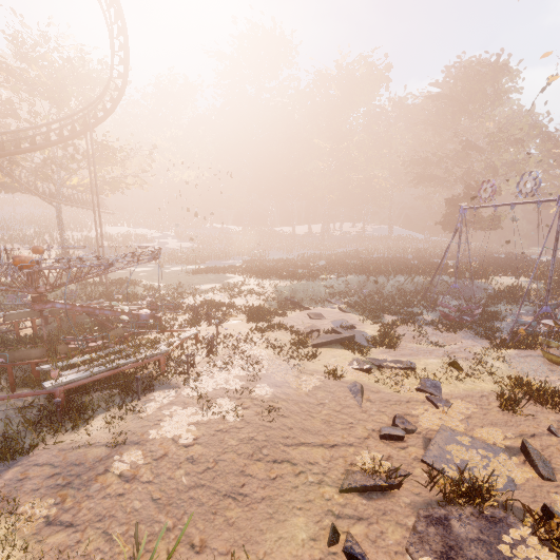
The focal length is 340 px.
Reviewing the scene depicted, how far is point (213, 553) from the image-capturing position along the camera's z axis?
16.8ft

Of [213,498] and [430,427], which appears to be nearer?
[213,498]

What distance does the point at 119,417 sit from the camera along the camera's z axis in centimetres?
826

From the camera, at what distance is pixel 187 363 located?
429 inches

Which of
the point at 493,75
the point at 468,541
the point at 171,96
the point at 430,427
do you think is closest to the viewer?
the point at 468,541

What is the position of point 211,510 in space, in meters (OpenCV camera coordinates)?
(-1.27, 4.26, 5.89)

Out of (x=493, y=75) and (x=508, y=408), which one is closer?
(x=508, y=408)

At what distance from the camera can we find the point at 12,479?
19.9 feet

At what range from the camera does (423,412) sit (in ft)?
31.2

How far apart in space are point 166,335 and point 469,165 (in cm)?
5735

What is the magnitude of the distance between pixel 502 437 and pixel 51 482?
1018 centimetres

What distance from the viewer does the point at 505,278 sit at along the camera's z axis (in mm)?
27536

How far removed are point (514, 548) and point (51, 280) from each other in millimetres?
33495

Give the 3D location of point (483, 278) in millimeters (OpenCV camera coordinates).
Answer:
(15829, 40, 27585)

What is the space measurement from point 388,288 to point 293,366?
55.4 ft

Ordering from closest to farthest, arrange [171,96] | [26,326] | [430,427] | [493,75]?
1. [430,427]
2. [26,326]
3. [493,75]
4. [171,96]

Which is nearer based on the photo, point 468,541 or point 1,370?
point 468,541

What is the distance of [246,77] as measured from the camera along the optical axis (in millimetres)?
67768

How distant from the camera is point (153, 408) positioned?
28.6 ft

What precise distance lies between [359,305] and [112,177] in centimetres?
2631

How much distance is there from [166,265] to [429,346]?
1260 inches

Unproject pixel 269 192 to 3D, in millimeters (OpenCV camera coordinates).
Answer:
(-2284, -16963, 67533)

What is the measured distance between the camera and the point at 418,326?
18118mm
